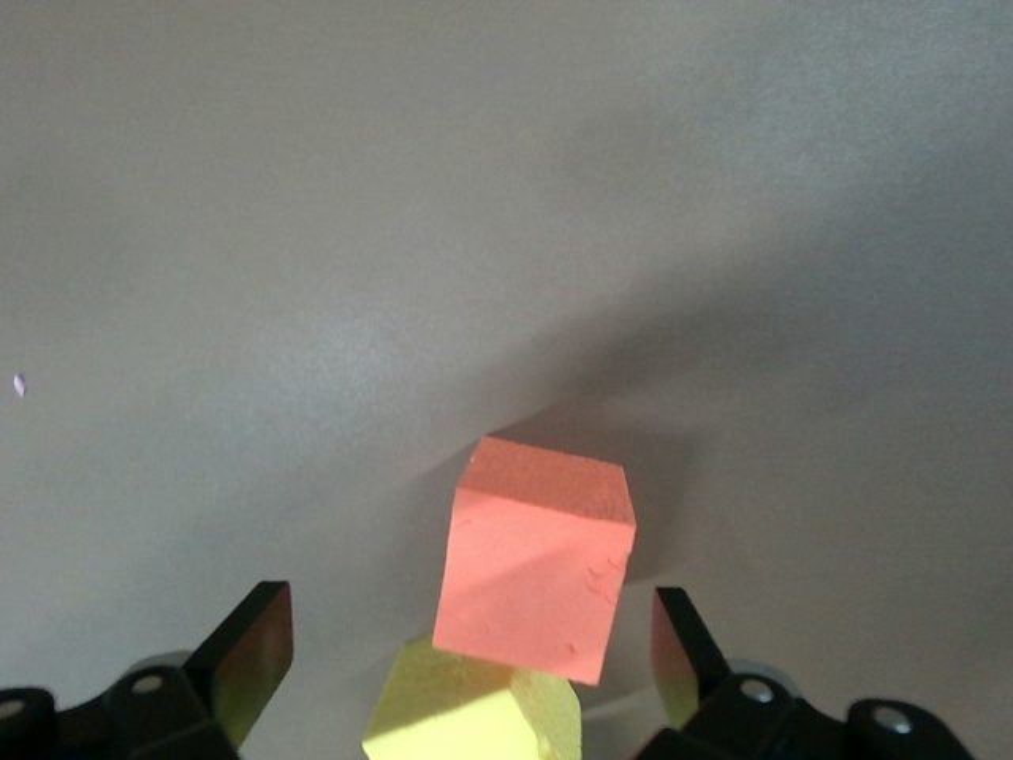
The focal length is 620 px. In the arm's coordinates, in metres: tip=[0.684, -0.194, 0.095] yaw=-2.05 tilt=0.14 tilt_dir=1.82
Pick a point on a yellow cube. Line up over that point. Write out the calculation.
Yellow cube: pixel (472, 718)
Spot straight below the gripper: (492, 552)
Offset right in the picture ≈ -0.010 m
Offset up in the picture ≈ -0.066 m
Picture right, in the arm's axes = (cos(yaw), sin(yaw)) = (cos(-2.05), sin(-2.05)) = (-0.461, -0.887)
Picture up, in the arm's axes = (-sin(yaw), cos(yaw)) = (0.887, -0.461)
Move = offset right · picture right + offset up · picture up = -0.010 · (-0.461, -0.887) + (-0.066) · (0.887, -0.461) = (-0.054, 0.039) m
New position = tip + move = (0.684, -0.194) + (-0.054, 0.039) = (0.630, -0.155) m
Length of the move = √((-0.054)² + 0.039²) = 0.067 m
Lined up before the move (within 0.02 m)? 0.067 ≥ 0.02, so no
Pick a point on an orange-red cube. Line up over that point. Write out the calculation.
Orange-red cube: pixel (529, 580)
Spot straight below the gripper: (492, 552)
Offset right in the picture ≈ 0.012 m
Offset up in the picture ≈ -0.010 m
Picture right, in the arm's axes = (cos(yaw), sin(yaw)) = (cos(-2.05), sin(-2.05)) = (-0.461, -0.887)
Picture up, in the arm's axes = (-sin(yaw), cos(yaw)) = (0.887, -0.461)
Move = offset right · picture right + offset up · picture up = 0.012 · (-0.461, -0.887) + (-0.010) · (0.887, -0.461) = (-0.014, -0.006) m
New position = tip + move = (0.684, -0.194) + (-0.014, -0.006) = (0.670, -0.200) m
Length of the move = √((-0.014)² + (-0.006)²) = 0.015 m
Lined up before the move (within 0.02 m)? 0.015 < 0.02, so yes
